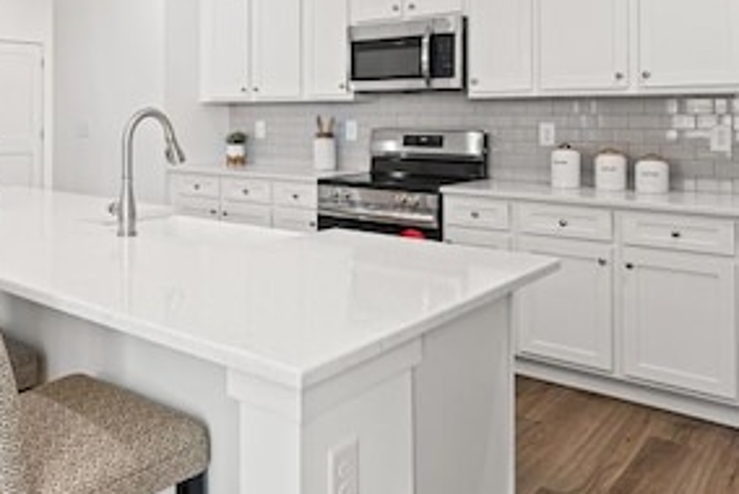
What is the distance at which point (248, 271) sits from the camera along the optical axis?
1.77 meters

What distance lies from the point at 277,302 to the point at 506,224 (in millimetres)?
2405

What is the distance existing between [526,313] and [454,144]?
1132mm

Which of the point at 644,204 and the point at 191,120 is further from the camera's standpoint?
the point at 191,120

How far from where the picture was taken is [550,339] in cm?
374

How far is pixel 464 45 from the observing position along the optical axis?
4.06 meters

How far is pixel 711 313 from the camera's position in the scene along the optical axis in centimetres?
333

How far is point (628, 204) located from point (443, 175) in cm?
124

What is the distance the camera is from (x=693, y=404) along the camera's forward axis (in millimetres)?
3511

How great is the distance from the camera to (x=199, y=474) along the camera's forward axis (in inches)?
63.6

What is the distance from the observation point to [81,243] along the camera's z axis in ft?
6.75

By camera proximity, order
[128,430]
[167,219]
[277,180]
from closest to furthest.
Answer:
[128,430] < [167,219] < [277,180]

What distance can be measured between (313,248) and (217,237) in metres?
0.34

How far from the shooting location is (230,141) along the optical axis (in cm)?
539

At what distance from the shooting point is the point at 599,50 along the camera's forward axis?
3669 millimetres

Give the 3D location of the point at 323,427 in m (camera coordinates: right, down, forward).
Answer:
(-0.08, 0.29, 1.31)

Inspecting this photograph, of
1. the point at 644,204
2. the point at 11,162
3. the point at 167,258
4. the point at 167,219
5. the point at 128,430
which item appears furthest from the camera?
the point at 11,162

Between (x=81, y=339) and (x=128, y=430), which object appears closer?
(x=128, y=430)

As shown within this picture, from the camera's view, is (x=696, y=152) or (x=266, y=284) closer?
(x=266, y=284)

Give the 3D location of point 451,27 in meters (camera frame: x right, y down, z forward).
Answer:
(0.43, -1.20, 4.03)

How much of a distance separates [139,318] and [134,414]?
1.15 feet

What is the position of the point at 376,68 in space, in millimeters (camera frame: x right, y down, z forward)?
(30, -1053, 4346)

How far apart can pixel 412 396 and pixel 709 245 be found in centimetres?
214
